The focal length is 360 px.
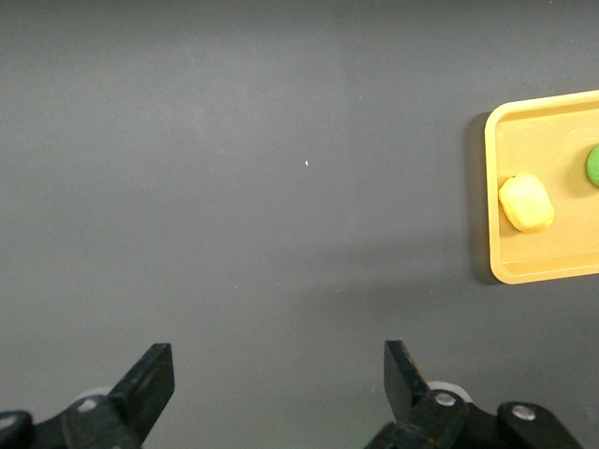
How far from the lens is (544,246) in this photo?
1.823 ft

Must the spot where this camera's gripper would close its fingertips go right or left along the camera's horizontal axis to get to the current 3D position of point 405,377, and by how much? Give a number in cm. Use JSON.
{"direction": "right", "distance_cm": 4.4}

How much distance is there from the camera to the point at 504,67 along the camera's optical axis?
0.511 metres

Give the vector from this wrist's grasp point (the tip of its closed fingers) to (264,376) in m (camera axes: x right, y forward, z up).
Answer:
(-0.052, 0.432, -0.182)

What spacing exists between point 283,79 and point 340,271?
11.63 inches

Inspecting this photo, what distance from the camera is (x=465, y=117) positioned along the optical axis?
1.718ft

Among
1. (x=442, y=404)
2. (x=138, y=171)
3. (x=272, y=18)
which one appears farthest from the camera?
(x=138, y=171)

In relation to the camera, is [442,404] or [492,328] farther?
[492,328]

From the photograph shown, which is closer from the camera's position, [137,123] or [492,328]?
[137,123]

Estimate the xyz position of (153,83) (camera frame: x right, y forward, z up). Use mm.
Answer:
(-211, 513, 206)

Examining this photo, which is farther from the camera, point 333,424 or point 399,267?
point 333,424

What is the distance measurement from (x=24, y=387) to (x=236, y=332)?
1.206ft

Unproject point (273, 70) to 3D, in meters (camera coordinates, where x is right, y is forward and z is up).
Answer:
(-0.041, 0.511, 0.223)

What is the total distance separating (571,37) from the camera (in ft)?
1.656

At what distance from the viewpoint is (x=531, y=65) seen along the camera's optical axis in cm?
51.1

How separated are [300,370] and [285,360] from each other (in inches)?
1.21

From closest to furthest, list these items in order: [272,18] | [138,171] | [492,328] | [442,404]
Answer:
[442,404] → [272,18] → [138,171] → [492,328]

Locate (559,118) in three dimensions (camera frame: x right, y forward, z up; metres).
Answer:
(0.373, 0.522, 0.160)

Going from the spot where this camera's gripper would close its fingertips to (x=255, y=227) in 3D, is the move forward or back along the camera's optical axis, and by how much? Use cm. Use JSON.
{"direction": "forward", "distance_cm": 38.7}

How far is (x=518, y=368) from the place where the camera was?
0.596 meters

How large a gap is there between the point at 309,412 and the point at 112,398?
0.561 m

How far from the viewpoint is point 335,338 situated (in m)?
0.585

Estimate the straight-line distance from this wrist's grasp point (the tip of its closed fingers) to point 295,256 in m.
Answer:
0.396

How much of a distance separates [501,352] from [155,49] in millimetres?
705

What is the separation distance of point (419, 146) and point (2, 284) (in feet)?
2.224

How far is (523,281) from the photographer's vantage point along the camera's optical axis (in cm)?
54.4

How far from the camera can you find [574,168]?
53.5 centimetres
